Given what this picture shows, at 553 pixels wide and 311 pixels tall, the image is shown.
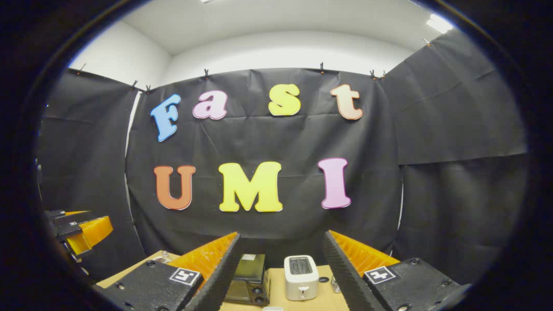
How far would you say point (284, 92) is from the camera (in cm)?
100.5

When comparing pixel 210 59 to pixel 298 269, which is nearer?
pixel 298 269

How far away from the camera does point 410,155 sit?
727mm

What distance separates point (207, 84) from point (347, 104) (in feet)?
3.235

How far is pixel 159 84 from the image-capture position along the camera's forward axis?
3.680ft

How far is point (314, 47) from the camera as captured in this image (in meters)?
1.214

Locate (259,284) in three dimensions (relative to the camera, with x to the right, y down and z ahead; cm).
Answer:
(-5.3, 45.8, 36.5)

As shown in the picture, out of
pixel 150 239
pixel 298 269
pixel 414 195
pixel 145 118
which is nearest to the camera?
pixel 298 269

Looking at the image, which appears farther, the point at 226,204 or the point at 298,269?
the point at 226,204

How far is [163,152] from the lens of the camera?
3.025ft

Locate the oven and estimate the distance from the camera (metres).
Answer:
(248, 285), 0.363 metres

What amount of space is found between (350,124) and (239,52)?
4.044 feet

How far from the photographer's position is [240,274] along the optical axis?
0.422m

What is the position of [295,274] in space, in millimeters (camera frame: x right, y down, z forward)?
(71, 486, 450)

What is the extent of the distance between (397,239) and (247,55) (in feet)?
6.507

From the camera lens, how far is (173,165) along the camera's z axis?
0.906 metres

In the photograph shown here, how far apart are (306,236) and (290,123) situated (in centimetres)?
74.0

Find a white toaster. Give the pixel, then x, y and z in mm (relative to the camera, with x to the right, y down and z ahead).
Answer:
(301, 284), at (86, 487, 389)

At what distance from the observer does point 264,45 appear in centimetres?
126.5
